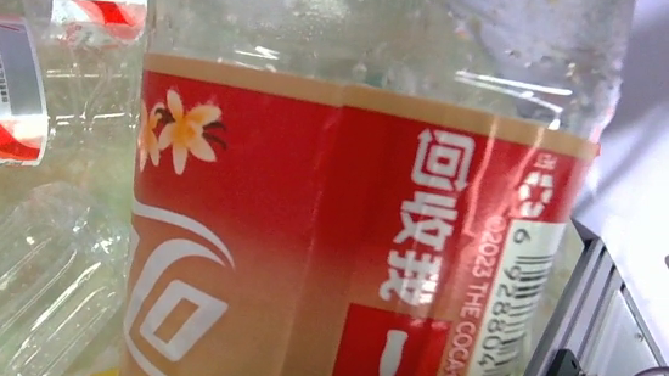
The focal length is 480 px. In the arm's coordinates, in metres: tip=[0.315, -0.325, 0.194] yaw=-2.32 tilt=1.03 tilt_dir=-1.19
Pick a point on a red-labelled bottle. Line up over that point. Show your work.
Red-labelled bottle: pixel (353, 280)
Where the gripper would land: (285, 354)
Gap right in the image ≈ -0.023 m (measured in the arm's xy plane; from this camera angle, the point appears right of the landing spot)
Gap up in the image ≈ 0.004 m
Image right, in the arm's axes = (cos(yaw), sin(yaw)) = (cos(-2.32), sin(-2.32)) = (-0.681, -0.732)
Image up, in the arm's axes = (-sin(yaw), cos(yaw)) = (0.732, -0.681)
Move = gap right × image right + gap up × image up = -0.023 × (-0.681, -0.732) + 0.004 × (0.732, -0.681) = (0.019, 0.014) m
New position = tip + move = (0.315, -0.325) + (0.019, 0.014) = (0.334, -0.311) m
Distance to move = √(0.019² + 0.014²) = 0.024 m
Lined up before the move (within 0.02 m)? 0.024 ≥ 0.02, so no
